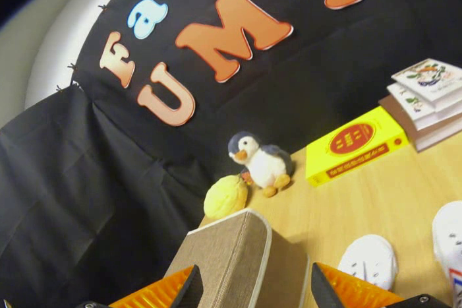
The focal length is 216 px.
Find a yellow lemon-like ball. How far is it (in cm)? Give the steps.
Position in the image: (225, 197)
Edges: (203, 206), (246, 186)
Apparent size = √((246 − 203)² + (206 − 186)²) = 47 px
Physical size ≈ 16.0 cm
Distance = focal length × physical size ÷ apparent size = 216 × 16.0 ÷ 47 = 73.5 cm
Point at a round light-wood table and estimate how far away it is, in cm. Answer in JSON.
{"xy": [418, 198], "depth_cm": 30.4}
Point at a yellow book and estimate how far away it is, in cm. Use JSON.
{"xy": [352, 145], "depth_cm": 50.1}
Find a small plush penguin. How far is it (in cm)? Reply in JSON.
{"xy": [260, 162], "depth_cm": 63.2}
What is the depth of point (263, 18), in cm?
51.4
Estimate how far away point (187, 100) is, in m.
0.839
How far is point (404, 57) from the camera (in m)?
0.461
